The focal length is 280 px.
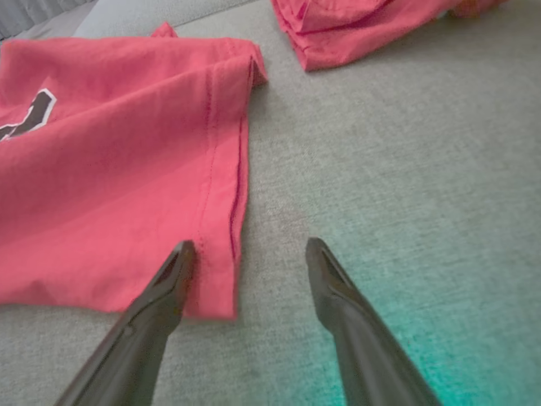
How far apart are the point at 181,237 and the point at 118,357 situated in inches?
2.25

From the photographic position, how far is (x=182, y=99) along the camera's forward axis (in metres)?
0.139

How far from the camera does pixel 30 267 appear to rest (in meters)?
0.109

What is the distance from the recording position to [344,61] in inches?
6.56

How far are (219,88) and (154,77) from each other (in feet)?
0.210

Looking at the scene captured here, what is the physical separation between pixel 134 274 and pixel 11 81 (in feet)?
0.682

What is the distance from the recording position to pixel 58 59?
0.606ft

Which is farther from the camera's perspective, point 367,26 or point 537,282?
point 367,26

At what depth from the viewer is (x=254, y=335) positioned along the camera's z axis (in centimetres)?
8.9

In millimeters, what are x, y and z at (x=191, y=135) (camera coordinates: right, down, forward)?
(-40, -35, 142)

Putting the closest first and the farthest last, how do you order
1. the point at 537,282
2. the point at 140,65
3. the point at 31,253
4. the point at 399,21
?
1. the point at 537,282
2. the point at 31,253
3. the point at 399,21
4. the point at 140,65

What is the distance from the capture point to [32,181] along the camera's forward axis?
0.122 metres

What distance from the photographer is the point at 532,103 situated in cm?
13.3

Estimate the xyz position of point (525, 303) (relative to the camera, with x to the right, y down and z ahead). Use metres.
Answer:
(0.077, 0.030, 0.085)

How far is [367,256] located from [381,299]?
0.015 metres

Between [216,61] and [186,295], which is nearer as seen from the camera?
[186,295]

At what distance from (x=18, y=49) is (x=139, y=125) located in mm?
147

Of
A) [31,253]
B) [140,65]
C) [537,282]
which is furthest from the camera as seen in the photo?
[140,65]

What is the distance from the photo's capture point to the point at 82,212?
127mm

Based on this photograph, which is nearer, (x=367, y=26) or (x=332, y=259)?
(x=332, y=259)

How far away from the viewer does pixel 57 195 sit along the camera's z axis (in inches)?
4.96

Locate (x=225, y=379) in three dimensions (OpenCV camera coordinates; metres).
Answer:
(-0.014, 0.056, 0.082)

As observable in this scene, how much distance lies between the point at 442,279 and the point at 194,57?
0.179m
